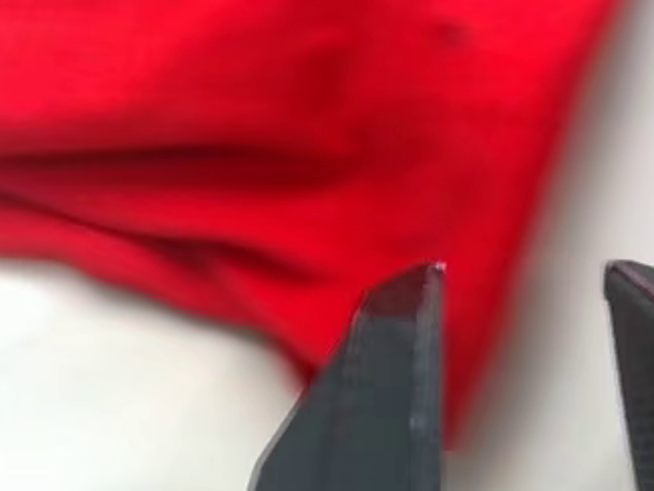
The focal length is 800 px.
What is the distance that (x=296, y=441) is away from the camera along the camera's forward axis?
66mm

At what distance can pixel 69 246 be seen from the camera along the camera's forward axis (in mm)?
147

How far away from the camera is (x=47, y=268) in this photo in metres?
0.150

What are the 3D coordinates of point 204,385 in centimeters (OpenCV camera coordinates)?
(-1.9, 2.2, 13.2)

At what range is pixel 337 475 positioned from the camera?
61 mm

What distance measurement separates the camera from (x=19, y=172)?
15.5 cm

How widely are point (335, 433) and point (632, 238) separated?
8.8 cm

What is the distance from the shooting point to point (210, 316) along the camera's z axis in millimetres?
137

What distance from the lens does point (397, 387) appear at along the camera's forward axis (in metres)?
0.068

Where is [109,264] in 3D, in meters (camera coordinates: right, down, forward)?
(-0.037, 0.003, 0.143)

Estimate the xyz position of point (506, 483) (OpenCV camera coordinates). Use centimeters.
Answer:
(2.4, 3.2, 10.6)

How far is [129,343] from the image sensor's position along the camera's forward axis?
0.139 m

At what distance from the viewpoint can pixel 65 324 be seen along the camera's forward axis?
5.64 inches
